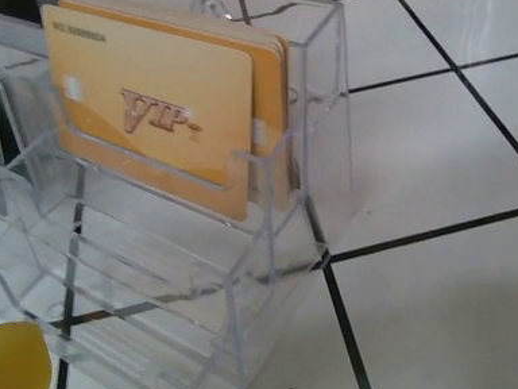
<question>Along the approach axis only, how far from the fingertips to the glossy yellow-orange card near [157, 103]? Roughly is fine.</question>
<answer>approx. 3 inches</answer>
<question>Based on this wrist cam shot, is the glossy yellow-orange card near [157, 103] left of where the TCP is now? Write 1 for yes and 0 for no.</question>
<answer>1</answer>
